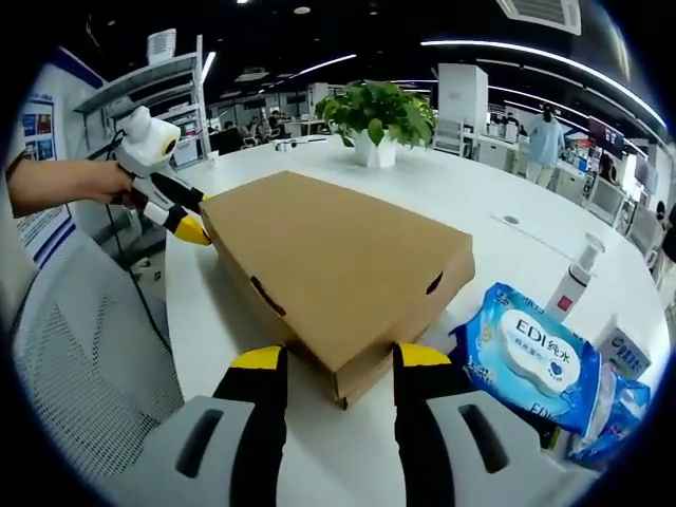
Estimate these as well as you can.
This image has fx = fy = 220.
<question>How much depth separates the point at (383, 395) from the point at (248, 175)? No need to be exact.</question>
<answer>about 56 cm</answer>
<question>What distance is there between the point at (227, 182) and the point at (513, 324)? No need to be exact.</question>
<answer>about 81 cm</answer>
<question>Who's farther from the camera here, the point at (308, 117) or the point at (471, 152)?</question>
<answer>the point at (308, 117)</answer>
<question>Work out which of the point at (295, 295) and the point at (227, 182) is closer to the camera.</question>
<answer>the point at (295, 295)</answer>
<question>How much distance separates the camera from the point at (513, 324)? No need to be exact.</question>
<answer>about 15 cm</answer>
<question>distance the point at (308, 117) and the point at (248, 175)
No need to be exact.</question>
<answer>about 578 cm</answer>
